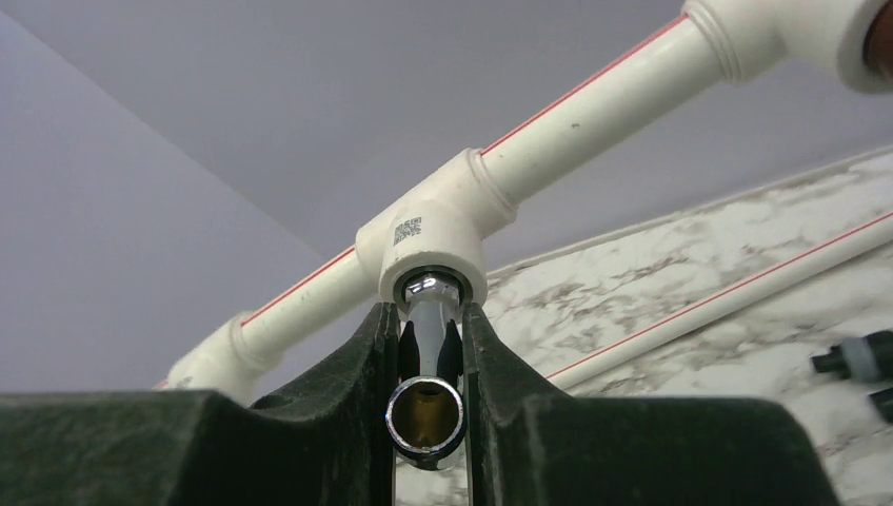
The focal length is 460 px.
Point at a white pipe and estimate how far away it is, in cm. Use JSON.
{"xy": [671, 67], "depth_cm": 13.8}
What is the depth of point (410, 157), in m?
0.673
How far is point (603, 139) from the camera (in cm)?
15.0
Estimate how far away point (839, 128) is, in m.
0.498
